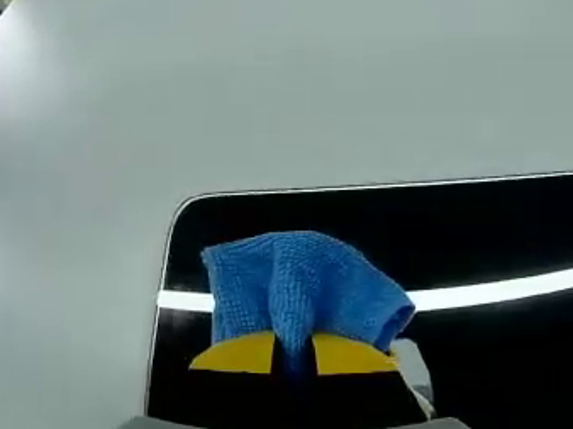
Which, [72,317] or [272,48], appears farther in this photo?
[272,48]

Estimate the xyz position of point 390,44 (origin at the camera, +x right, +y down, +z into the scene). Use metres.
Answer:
(0.066, -0.104, 0.197)

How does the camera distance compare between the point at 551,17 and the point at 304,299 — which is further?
the point at 551,17

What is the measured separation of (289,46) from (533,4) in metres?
0.197

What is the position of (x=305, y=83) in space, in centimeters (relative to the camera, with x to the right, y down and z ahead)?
(1.2, -7.6, 19.8)

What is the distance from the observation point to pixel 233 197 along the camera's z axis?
173 mm

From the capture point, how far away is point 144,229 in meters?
0.182

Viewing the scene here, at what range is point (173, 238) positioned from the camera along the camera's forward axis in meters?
0.172

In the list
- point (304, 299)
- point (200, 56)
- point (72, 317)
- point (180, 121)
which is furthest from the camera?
point (200, 56)

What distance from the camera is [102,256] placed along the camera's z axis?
0.181m

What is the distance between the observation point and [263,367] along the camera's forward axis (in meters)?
0.091

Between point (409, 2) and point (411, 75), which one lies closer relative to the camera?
point (411, 75)

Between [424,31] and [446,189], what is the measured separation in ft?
0.381

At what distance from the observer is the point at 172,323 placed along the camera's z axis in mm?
155

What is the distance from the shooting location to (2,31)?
1.488 ft

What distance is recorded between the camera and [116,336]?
160 mm

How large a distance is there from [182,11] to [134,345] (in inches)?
10.55

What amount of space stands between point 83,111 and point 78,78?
0.174ft

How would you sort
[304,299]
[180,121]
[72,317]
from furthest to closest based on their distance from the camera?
[180,121], [72,317], [304,299]

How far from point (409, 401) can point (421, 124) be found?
13.6 cm

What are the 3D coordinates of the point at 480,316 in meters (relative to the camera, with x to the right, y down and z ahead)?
(0.078, 0.043, 0.125)

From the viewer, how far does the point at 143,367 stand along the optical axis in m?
0.151

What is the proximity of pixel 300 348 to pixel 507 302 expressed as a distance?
0.288 feet
